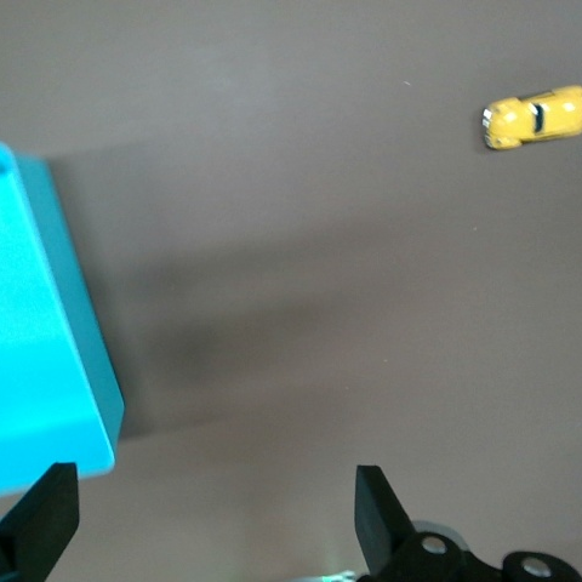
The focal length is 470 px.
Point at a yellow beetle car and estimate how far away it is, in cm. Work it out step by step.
Location: (561, 112)
Endpoints: (535, 95), (544, 140)
Apparent span = √((544 - 535)² + (140 - 95)²) = 46 px
Physical span ≈ 4.6 cm
Depth = focal length · physical span / apparent span = 470 · 4.6 / 46 = 47.0 cm
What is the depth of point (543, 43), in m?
0.477
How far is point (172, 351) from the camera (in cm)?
54.8
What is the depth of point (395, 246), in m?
0.527
